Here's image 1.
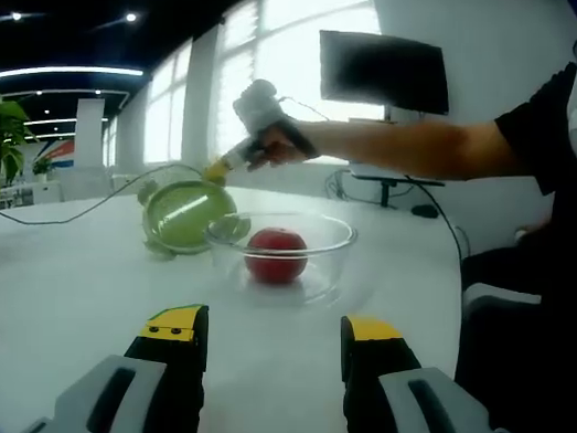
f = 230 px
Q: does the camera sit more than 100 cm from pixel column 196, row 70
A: yep
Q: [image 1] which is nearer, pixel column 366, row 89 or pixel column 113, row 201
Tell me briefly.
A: Should be pixel column 113, row 201.
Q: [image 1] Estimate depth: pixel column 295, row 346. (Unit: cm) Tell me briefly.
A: Close to 16.1 cm.
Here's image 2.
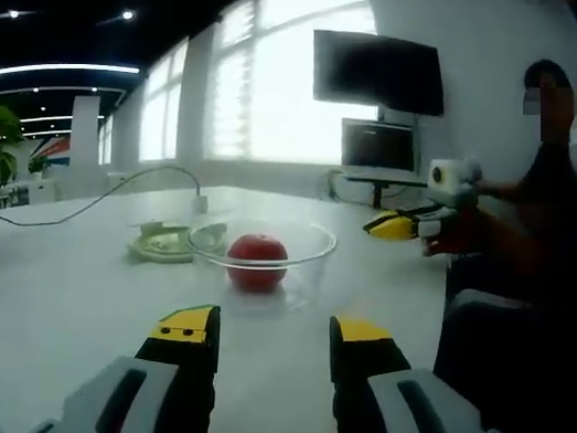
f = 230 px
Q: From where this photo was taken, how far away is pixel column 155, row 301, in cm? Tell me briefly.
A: About 20.9 cm from the camera.
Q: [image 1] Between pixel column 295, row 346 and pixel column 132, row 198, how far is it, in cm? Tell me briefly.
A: The distance is about 95.9 cm.
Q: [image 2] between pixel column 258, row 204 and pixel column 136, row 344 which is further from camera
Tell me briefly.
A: Pixel column 258, row 204 is the farther one.
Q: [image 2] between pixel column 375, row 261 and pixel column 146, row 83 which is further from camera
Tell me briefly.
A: Pixel column 146, row 83.
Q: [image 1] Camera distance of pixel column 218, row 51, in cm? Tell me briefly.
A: It's roughly 213.0 cm from the lens.
